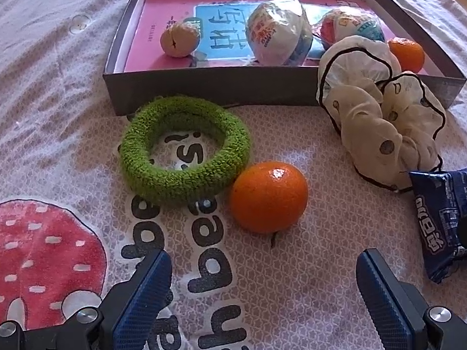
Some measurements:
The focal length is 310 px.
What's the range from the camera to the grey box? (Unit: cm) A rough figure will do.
About 21 cm

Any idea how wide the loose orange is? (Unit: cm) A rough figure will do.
About 4 cm

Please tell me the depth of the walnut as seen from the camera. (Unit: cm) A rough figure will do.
About 21 cm

